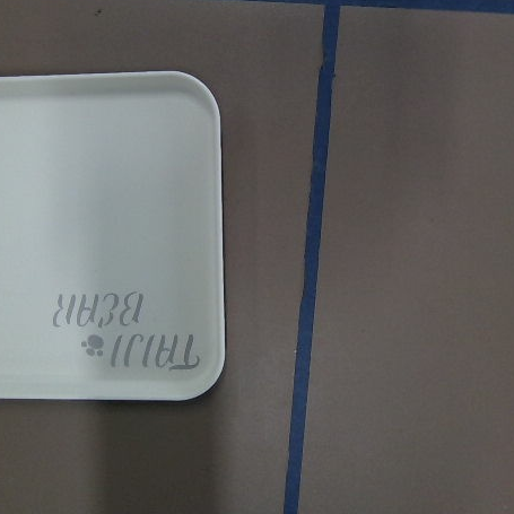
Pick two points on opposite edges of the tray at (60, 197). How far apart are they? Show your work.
True span ≈ 22.4 cm
Edges: (60, 76), (60, 398)
Span in pixels = 398 − 76 = 322 px
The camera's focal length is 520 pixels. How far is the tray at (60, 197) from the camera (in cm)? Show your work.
Distance = focal length × true span / span in pixels = 520 × 22.4 / 322 = 36.2 cm
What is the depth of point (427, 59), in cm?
34.7
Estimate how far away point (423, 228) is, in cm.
35.4
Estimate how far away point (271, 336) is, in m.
0.363
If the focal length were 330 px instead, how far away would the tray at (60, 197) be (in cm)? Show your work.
Distance = focal length × true span / span in pixels = 330 × 22.4 / 322 = 23.0 cm
